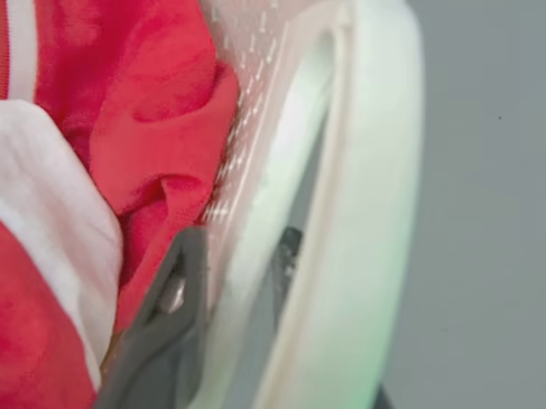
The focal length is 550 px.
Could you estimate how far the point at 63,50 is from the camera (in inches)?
7.72

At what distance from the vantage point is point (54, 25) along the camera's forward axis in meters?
0.193

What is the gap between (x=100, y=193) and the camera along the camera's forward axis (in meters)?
0.187

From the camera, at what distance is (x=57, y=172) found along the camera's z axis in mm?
177
